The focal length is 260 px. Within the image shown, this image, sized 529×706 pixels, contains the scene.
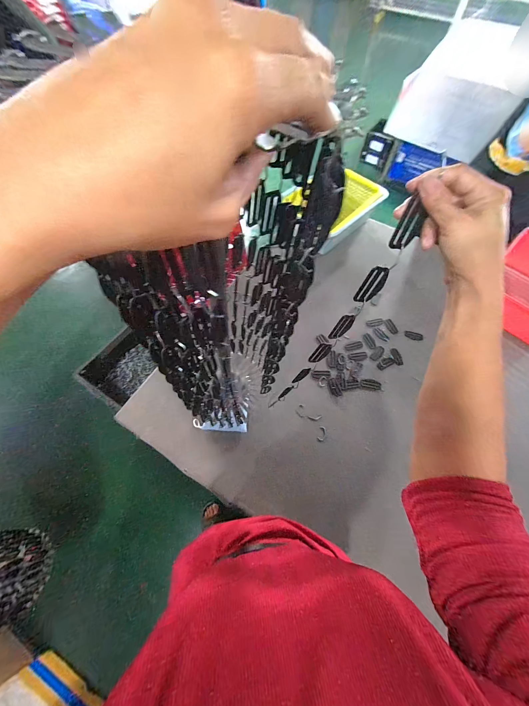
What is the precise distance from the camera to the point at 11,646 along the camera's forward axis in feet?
2.851

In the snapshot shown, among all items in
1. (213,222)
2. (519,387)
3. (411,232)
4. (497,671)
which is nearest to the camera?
(213,222)

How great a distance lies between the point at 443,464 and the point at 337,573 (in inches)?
5.93

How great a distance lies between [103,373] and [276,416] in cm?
64.1

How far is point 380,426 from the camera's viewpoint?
29.58 inches

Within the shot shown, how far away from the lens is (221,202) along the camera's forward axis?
10.2 centimetres

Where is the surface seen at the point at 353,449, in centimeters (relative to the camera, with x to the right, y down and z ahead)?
(24.8, 26.7, 71.5)

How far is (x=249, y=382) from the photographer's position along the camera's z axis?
0.741 metres

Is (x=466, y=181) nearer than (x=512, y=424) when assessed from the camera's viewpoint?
Yes

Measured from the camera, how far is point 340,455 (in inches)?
27.97

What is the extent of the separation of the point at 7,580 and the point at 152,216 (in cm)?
110.1

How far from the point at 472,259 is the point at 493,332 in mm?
70

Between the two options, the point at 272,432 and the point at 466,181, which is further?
the point at 272,432

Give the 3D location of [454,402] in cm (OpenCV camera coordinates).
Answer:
(19.4, 5.0, 26.3)

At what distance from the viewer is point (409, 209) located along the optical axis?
0.266m

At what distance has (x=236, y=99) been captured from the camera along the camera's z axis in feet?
0.264

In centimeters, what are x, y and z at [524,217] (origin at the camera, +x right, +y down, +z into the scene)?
(92.4, -48.3, 91.9)

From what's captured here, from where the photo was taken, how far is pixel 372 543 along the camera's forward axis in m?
0.608

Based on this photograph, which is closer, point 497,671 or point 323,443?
point 497,671

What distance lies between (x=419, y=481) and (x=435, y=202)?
280 millimetres

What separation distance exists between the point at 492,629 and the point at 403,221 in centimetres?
34.1

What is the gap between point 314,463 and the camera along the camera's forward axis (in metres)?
0.705

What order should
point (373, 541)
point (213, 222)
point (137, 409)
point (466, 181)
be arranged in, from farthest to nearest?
point (137, 409) → point (373, 541) → point (466, 181) → point (213, 222)
